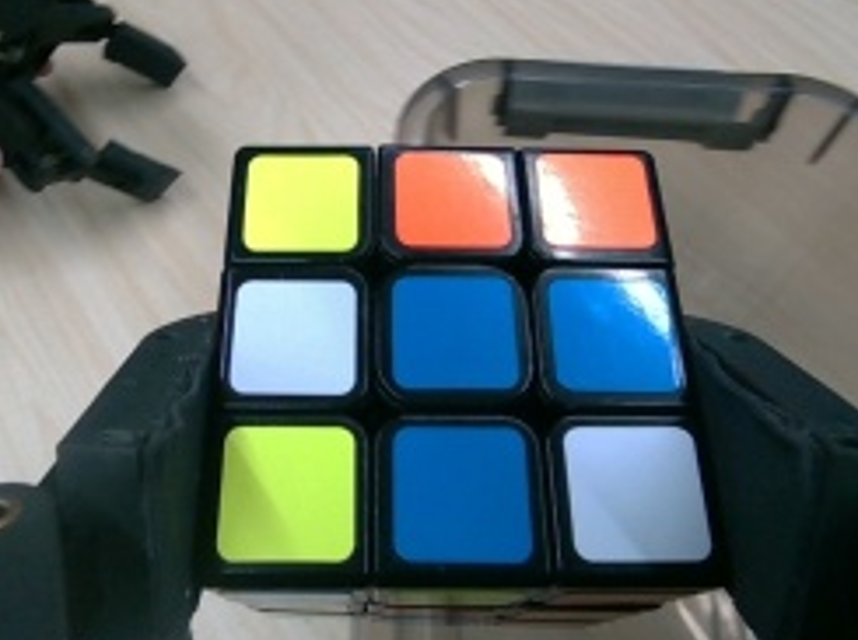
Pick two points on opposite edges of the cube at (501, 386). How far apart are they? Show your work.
Real size ≈ 5.4 cm
Edge pixels: (218, 386), (688, 386)
Size in pixels = 688 - 218 = 470 px
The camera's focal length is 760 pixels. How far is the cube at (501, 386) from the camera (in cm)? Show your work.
Distance from the camera = focal length × real size / size in pixels = 760 × 5.4 / 470 = 8.7 cm
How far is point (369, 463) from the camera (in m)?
0.09
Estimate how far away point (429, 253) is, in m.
0.10
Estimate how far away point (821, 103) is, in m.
0.25
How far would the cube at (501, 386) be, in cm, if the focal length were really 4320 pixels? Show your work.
Distance from the camera = focal length × real size / size in pixels = 4320 × 5.4 / 470 = 49.6 cm
